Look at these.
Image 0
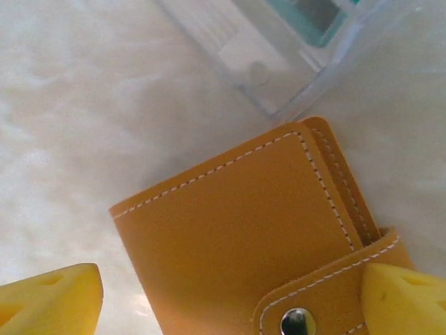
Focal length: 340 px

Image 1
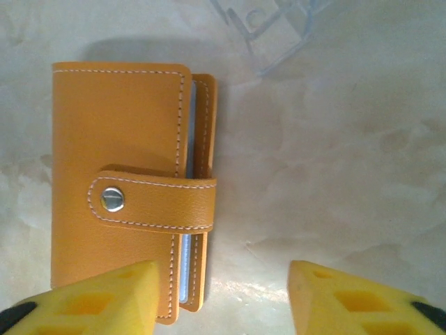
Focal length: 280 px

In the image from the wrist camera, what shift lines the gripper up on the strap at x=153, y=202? left 2.6 cm / up 1.7 cm
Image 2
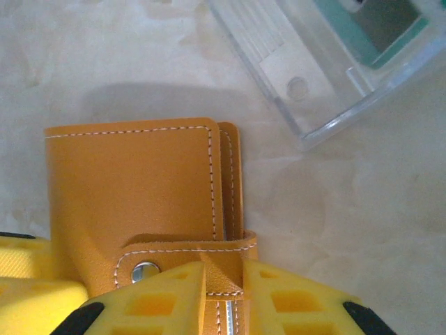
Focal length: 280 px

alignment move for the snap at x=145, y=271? left 2.6 cm / up 0.3 cm
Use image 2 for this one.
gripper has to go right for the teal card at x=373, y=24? yes
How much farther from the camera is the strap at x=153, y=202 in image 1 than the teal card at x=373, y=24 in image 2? 4.9 cm
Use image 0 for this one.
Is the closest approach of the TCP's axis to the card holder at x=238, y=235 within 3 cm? yes
